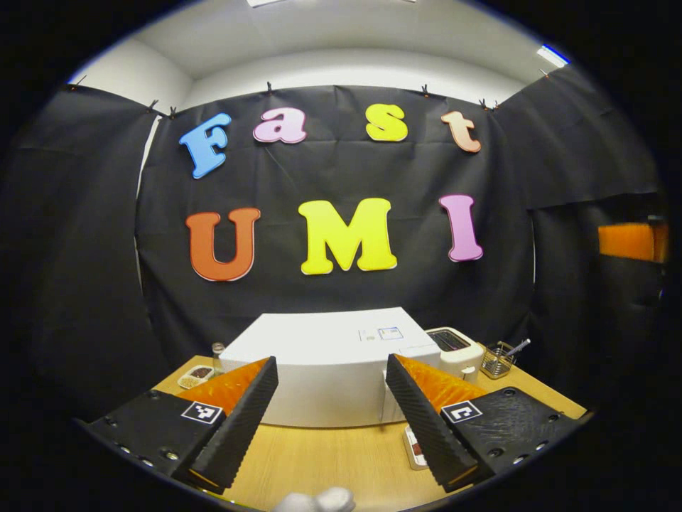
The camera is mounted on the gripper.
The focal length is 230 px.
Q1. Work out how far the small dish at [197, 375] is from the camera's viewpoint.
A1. 0.509 meters

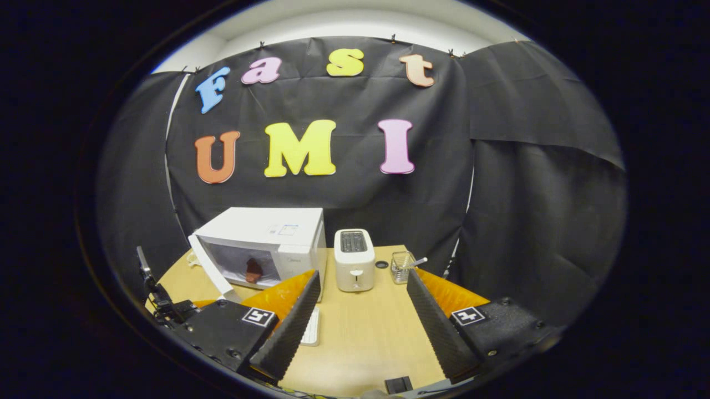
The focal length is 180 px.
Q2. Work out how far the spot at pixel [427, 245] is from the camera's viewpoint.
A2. 0.981 meters

